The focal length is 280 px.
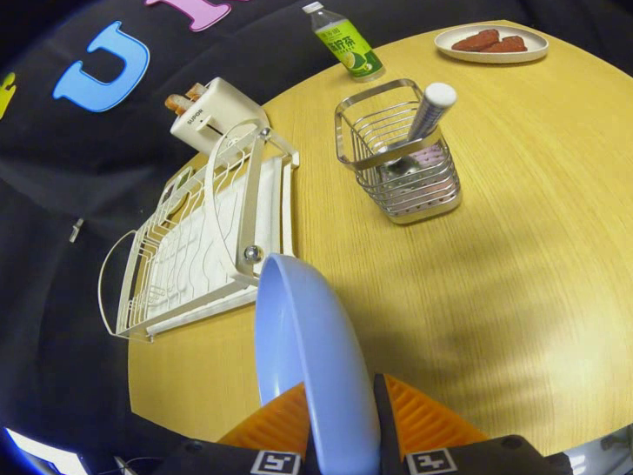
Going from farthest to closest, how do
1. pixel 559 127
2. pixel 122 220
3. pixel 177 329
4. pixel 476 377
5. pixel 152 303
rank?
pixel 122 220 → pixel 152 303 → pixel 177 329 → pixel 559 127 → pixel 476 377

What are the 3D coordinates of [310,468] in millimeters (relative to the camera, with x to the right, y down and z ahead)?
(-5, 77, 57)

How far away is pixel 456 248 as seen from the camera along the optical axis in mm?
208

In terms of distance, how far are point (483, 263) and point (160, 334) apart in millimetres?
529

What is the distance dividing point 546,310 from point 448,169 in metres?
0.135

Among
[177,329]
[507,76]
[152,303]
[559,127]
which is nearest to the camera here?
[559,127]

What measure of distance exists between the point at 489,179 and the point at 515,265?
9.5 cm

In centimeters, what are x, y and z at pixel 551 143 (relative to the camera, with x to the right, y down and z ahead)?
(21.5, -11.2, 18.8)

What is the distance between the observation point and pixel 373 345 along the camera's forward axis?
0.695ft

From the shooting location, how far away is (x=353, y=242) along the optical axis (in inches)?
10.85

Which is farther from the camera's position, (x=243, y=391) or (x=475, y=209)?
(x=243, y=391)

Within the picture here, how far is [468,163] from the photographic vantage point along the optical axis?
23.6 cm

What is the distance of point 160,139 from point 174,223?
0.403 m

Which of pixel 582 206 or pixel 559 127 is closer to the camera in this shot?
pixel 582 206

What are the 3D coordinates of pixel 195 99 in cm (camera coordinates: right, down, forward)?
(-23.7, -30.2, 44.5)

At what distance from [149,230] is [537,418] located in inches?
27.11

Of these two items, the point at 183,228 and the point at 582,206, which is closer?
the point at 582,206

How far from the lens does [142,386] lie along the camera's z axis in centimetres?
44.5

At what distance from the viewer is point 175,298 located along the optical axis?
424 millimetres

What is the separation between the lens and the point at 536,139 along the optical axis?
0.657ft

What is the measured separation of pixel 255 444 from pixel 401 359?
153mm

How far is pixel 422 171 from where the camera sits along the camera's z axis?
0.598ft

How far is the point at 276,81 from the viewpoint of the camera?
638mm
